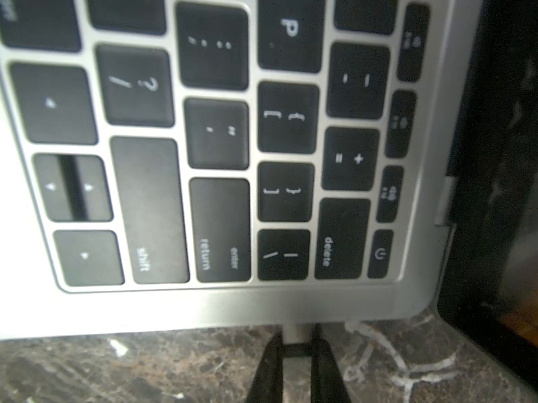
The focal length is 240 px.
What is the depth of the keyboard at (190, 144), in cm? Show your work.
Actual size ≈ 10.4 cm
Opposite edges: (19, 144), (426, 144)
Apparent size = 426 − 19 = 407 px
Depth = focal length × actual size / apparent size = 240 × 10.4 / 407 = 6.1 cm
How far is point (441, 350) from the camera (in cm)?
10.9
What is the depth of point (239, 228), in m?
0.068
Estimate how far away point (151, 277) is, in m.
0.069
